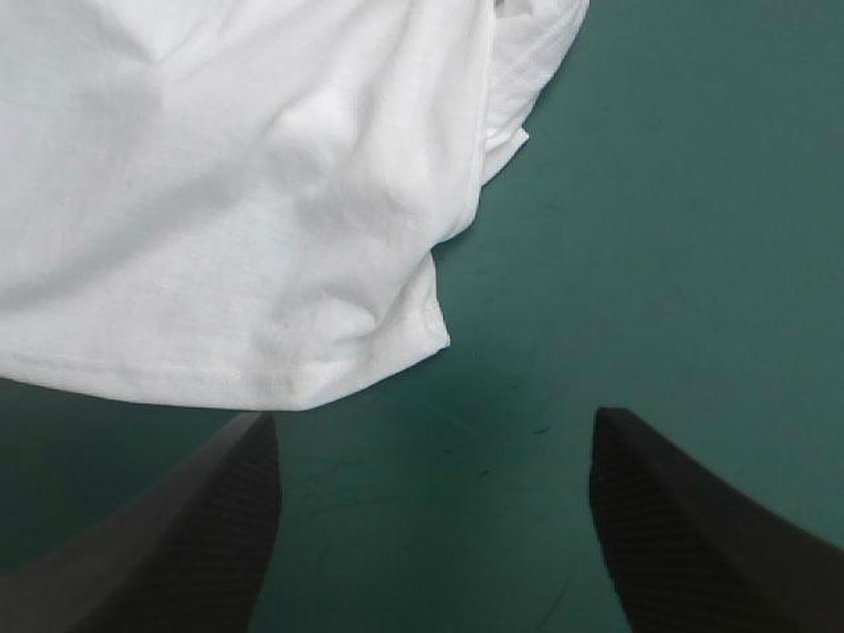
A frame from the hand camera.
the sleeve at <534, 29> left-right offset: Right 51 millimeters.
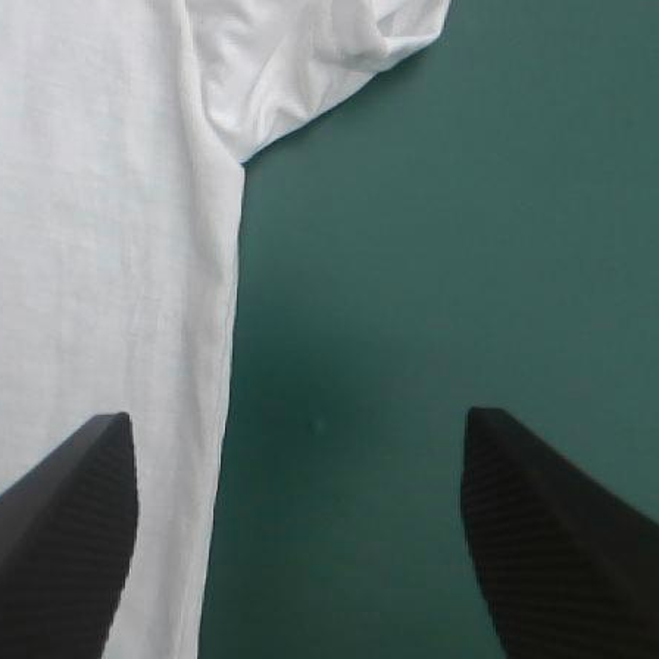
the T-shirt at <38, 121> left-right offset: Left 81 millimeters.
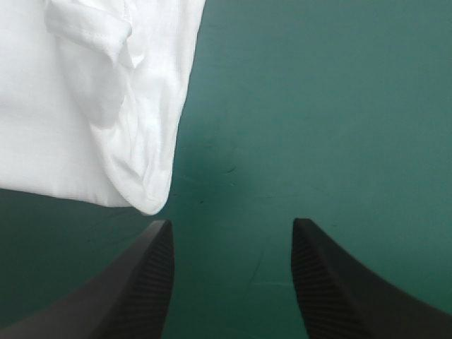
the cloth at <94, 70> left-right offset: Left 84 millimeters.
